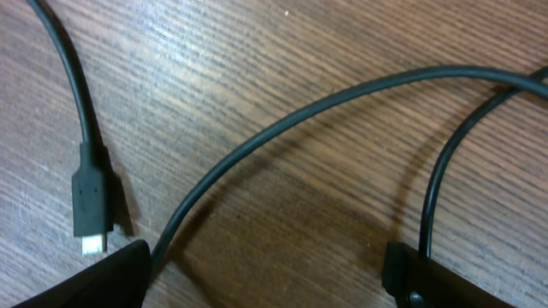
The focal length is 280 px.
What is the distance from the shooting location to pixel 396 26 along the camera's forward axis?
0.320ft

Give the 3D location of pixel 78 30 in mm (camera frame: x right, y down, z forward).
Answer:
(-76, -48, 108)

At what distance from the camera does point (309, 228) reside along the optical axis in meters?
0.10

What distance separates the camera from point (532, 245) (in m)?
0.09

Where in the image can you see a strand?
[299, 111]

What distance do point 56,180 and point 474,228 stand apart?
15.7cm

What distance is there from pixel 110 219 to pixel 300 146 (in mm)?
74

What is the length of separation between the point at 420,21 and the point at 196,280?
12.4 centimetres

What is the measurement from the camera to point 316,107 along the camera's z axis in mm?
97

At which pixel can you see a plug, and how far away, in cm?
(90, 201), 9.8 cm

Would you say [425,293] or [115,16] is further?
[115,16]

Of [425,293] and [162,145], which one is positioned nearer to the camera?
[425,293]

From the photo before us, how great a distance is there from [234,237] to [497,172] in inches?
3.75

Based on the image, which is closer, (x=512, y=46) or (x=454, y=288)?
(x=454, y=288)

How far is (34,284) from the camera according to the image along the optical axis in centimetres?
11.0

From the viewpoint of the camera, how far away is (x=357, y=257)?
9.9cm

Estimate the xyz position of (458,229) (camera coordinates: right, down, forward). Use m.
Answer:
(0.065, 0.027, 0.096)

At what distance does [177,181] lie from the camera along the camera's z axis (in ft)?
0.34

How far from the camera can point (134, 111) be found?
10.6cm
